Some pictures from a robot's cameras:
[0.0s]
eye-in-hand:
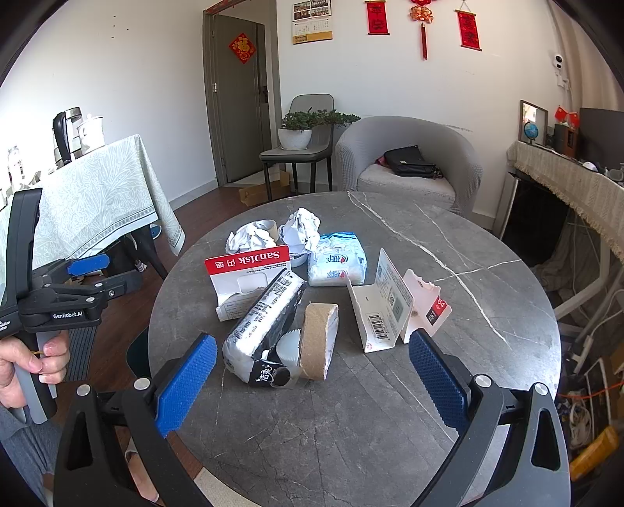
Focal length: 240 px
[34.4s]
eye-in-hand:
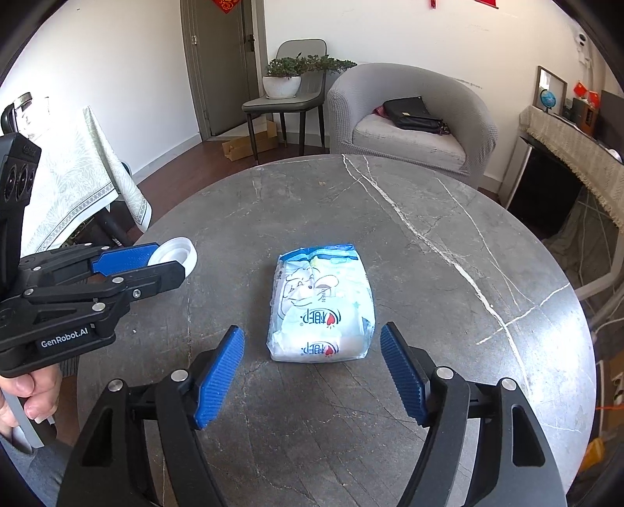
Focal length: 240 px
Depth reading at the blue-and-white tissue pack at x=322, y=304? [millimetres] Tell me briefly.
Looks like 129 millimetres.
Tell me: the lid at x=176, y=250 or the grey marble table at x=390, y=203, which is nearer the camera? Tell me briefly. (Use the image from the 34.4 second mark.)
It looks like the lid is nearer.
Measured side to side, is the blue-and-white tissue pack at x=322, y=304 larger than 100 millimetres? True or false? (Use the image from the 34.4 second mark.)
False.
